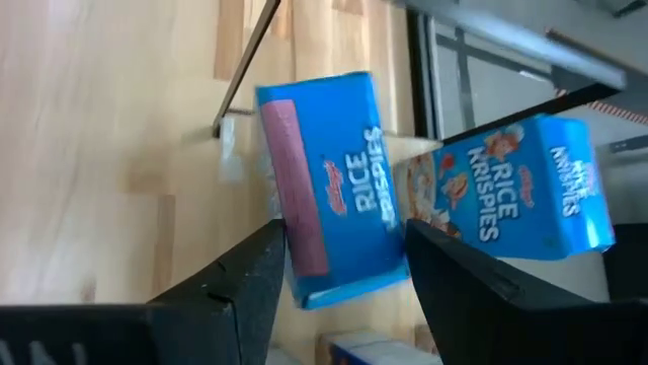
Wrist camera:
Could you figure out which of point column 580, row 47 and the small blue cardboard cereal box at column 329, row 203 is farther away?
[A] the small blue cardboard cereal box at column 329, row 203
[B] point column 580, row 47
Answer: B
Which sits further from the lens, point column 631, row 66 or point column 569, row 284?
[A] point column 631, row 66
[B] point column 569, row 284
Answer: A
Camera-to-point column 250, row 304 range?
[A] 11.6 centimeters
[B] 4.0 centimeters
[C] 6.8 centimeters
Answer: C
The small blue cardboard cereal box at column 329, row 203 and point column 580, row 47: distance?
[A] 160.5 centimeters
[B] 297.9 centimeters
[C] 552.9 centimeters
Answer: B
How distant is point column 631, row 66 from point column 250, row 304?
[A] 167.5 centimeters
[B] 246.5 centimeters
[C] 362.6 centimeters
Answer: C
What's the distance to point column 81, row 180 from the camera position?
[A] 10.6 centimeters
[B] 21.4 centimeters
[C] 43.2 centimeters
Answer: B
